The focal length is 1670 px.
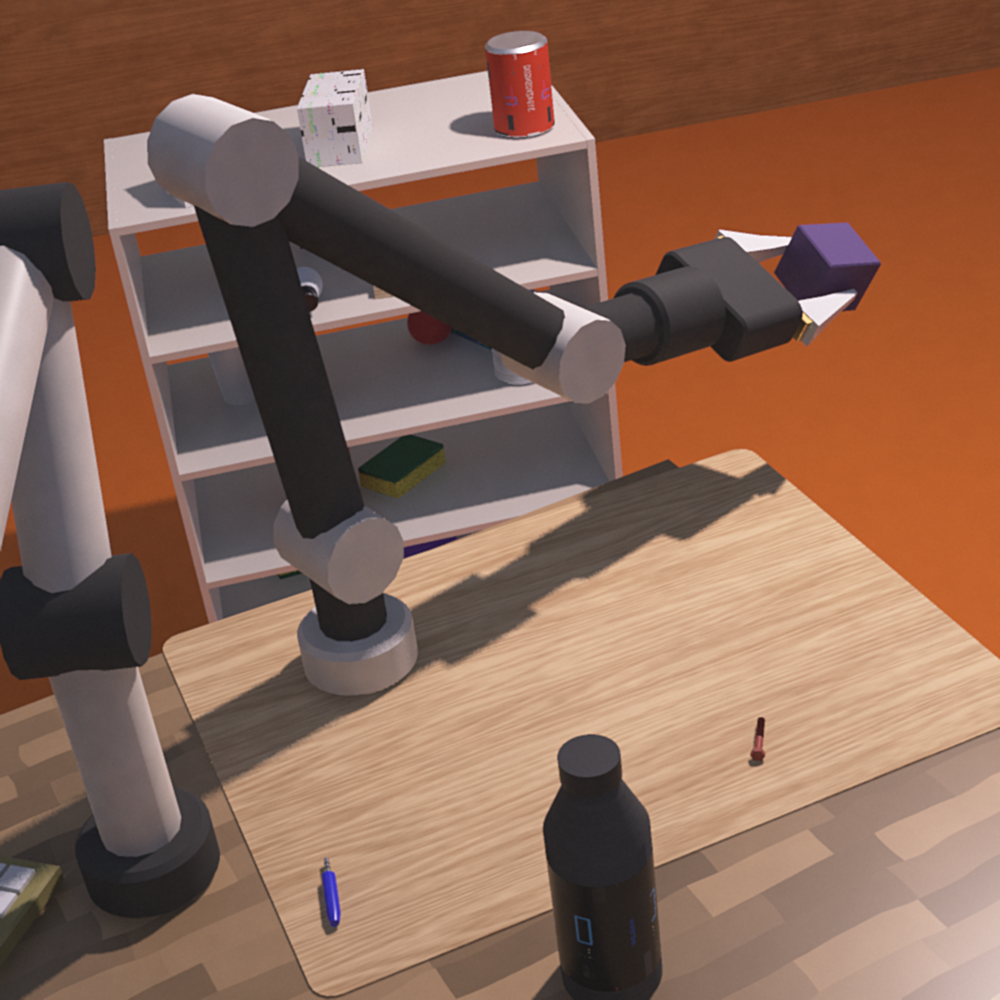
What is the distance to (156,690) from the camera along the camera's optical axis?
3.623 ft

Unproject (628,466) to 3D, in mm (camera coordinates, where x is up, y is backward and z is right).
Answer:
(59, -2946, 227)

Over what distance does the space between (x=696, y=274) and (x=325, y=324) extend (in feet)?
3.06

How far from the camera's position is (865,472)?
9.337ft

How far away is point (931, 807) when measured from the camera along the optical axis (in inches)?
36.85

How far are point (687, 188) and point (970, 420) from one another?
4.075 feet

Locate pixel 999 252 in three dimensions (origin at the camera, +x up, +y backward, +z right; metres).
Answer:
(0.520, -3.496, 1.049)

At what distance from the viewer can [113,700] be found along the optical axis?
34.18 inches

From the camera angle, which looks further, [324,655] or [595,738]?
[324,655]

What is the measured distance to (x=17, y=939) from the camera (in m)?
0.92

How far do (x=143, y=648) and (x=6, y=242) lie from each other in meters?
0.22

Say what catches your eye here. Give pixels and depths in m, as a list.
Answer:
- bolt [759, 739]: 0.988 m
- plug [331, 894]: 0.918 m

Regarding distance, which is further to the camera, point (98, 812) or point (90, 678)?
point (98, 812)

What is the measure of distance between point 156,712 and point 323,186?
1.225 feet

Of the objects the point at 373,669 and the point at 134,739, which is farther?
the point at 373,669

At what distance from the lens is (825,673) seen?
3.418 ft

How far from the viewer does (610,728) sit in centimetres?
102.0

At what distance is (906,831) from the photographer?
3.027ft
